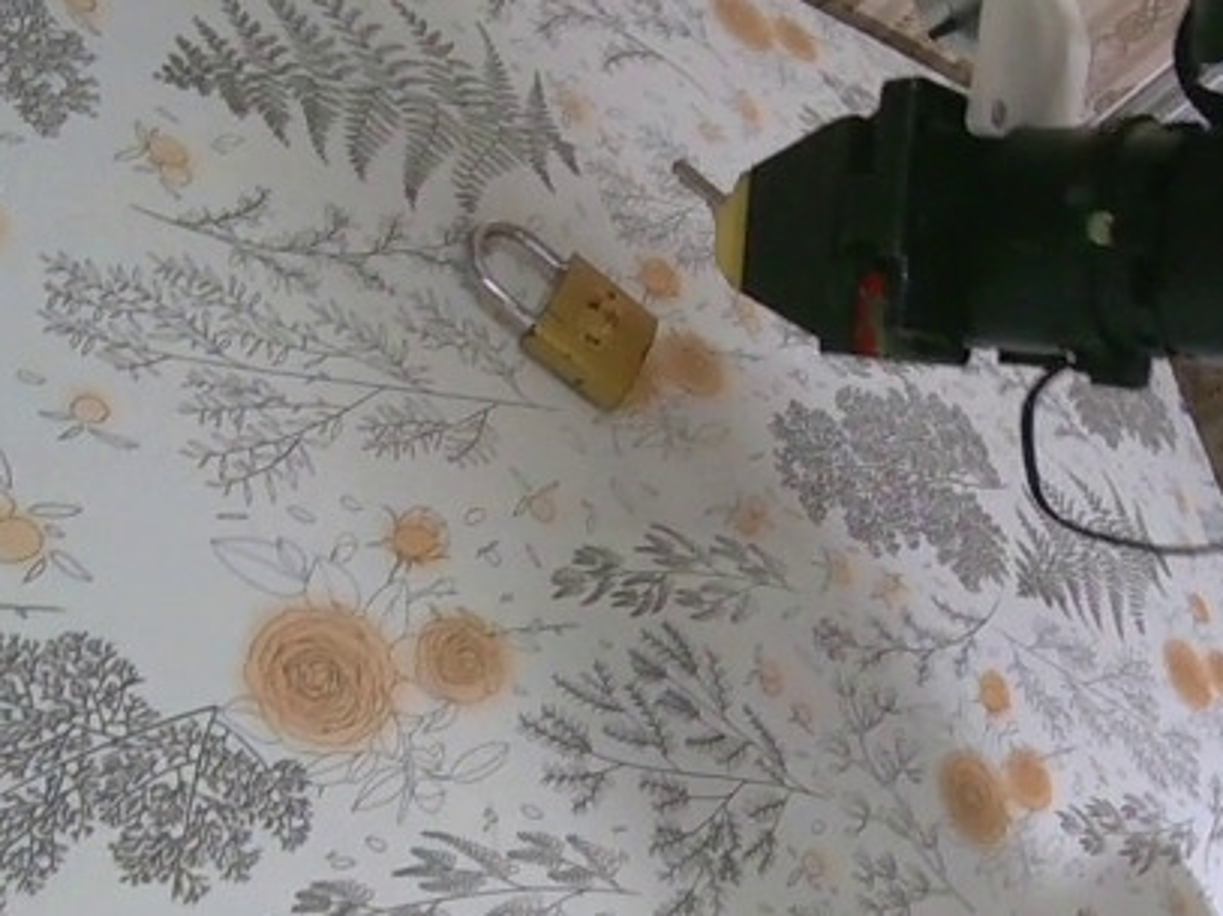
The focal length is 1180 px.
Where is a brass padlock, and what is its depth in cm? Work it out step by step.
Position in the image: (596, 331)
Opposite edges: (469, 243), (638, 368)
Span in the image = √((638 − 469)² + (368 − 243)²) = 210 px
Physical span ≈ 7.2 cm
Distance = focal length × physical span / span in the image = 1180 × 7.2 / 210 = 40.5 cm
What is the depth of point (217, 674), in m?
0.29
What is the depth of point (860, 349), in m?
0.30
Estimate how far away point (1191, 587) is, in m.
0.67
